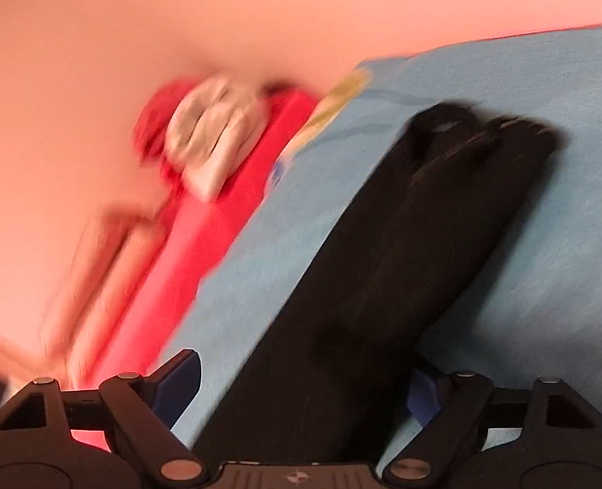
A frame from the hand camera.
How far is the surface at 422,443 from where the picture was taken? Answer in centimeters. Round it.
Around 6 centimeters
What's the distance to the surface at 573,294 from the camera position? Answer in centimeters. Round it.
Around 10 centimeters
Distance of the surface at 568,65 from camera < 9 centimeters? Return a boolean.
False
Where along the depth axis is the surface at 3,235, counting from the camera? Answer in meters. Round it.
Around 1.20 meters
